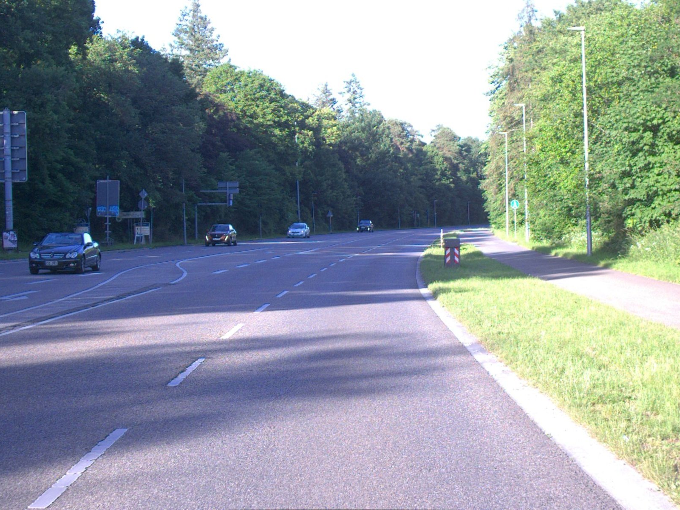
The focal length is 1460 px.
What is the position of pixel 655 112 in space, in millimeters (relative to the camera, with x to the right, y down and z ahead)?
(9771, -4379, 45108)

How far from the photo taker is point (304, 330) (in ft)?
71.4

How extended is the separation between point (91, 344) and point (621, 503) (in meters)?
11.6

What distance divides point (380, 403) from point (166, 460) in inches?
143

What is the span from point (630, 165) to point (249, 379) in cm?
3535

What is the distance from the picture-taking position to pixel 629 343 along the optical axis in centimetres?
1842

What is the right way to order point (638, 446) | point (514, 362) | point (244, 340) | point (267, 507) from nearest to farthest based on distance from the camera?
point (267, 507)
point (638, 446)
point (514, 362)
point (244, 340)

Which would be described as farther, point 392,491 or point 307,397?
point 307,397

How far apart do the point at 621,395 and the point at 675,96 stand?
86.6 feet

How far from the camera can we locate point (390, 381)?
15.0 meters

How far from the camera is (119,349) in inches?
718

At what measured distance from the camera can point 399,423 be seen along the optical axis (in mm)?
11644

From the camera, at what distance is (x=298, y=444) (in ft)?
34.6

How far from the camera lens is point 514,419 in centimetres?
1206

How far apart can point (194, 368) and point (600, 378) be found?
4.46 m

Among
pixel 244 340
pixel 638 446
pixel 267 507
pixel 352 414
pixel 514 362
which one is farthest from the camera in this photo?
pixel 244 340

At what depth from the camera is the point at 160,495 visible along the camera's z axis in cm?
851

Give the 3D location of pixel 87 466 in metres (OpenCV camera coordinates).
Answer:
(-1.65, 1.37, 9.49)

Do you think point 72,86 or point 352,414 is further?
point 72,86

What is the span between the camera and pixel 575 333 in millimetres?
20521

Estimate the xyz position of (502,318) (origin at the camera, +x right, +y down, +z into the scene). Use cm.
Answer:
(265, 104, 2387)

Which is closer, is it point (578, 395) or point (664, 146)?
point (578, 395)

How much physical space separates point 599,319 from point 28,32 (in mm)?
57600
